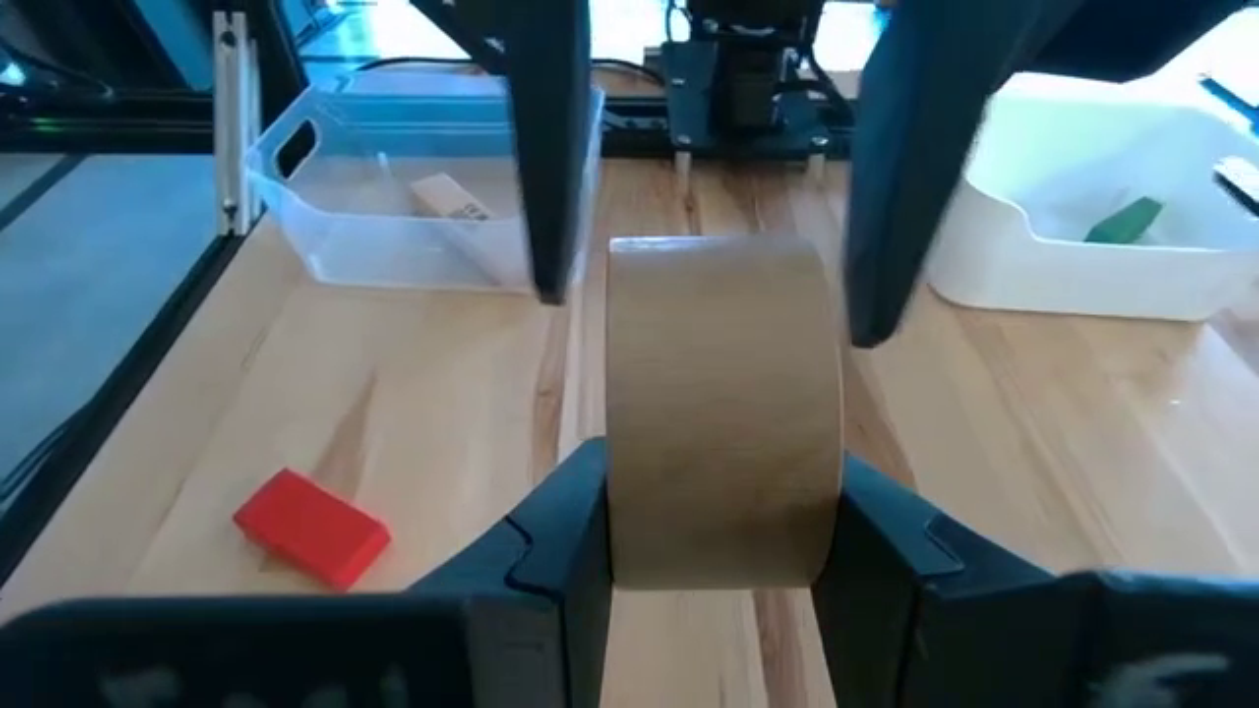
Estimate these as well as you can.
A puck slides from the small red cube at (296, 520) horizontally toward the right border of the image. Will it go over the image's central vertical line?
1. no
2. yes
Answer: 2
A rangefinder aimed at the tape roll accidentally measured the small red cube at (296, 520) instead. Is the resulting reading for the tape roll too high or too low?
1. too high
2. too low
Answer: 1
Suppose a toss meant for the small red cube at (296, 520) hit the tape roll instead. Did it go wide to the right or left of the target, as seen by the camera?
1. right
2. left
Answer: 1
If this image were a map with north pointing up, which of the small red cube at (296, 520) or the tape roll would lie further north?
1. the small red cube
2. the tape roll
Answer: 2
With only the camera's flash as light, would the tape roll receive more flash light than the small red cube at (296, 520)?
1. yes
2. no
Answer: 1
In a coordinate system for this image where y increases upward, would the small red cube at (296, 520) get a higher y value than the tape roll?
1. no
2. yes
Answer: 1
